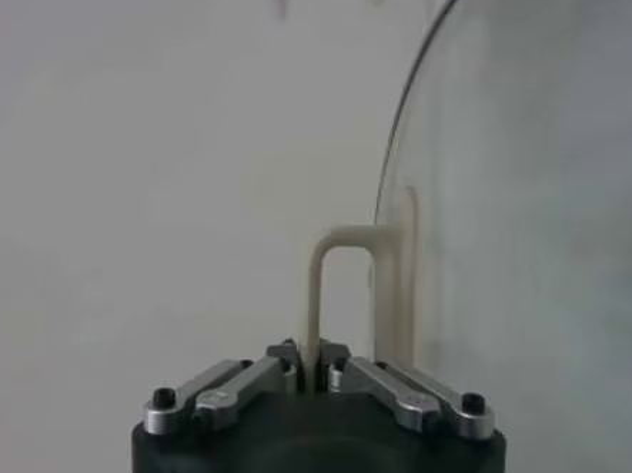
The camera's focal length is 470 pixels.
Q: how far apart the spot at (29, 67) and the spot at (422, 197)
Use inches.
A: 19.3
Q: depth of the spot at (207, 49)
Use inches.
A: 21.2
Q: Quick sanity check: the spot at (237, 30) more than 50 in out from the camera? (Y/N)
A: N
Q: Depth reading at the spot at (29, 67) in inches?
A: 20.9
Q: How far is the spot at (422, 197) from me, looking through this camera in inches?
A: 21.9
